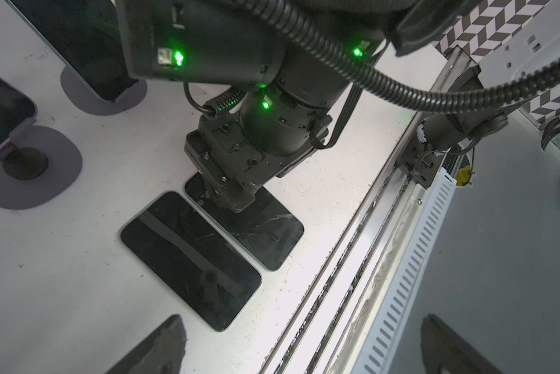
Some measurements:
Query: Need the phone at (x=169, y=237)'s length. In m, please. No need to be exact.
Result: around 0.15 m
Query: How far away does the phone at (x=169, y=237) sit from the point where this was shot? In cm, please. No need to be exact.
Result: It's roughly 27 cm from the lens.
